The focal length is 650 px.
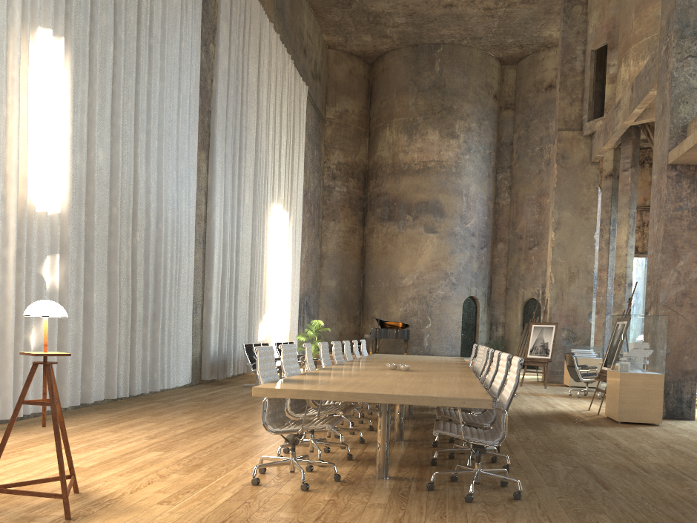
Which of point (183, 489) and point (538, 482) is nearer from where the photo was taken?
point (183, 489)

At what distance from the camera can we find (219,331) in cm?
1343

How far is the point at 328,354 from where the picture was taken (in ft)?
25.3

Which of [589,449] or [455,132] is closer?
[589,449]

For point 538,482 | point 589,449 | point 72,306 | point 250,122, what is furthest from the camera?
point 250,122

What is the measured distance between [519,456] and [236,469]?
2777 mm

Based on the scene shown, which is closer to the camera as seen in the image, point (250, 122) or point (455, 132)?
point (250, 122)

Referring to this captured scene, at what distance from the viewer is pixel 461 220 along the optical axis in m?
24.1

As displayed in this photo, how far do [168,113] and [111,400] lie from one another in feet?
15.6

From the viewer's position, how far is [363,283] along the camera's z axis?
25837mm

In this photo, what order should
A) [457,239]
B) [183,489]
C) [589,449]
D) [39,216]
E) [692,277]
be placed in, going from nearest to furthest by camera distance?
[183,489] → [589,449] → [39,216] → [692,277] → [457,239]

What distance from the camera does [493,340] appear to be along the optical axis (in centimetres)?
2424

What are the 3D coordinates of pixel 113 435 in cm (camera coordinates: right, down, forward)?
(-241, 177, 653)

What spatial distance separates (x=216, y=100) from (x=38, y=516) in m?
10.8

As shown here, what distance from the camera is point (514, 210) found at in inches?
991

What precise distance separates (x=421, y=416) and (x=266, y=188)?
9.17 meters

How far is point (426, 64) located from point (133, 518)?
2297cm

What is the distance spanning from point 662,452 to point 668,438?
4.04ft

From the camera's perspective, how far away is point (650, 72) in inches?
486

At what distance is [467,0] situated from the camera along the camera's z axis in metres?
21.6

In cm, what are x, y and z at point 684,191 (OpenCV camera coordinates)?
(507, -104, 999)

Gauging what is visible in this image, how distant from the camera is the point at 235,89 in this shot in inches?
571

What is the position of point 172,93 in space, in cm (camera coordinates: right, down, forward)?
(-289, -273, 1128)
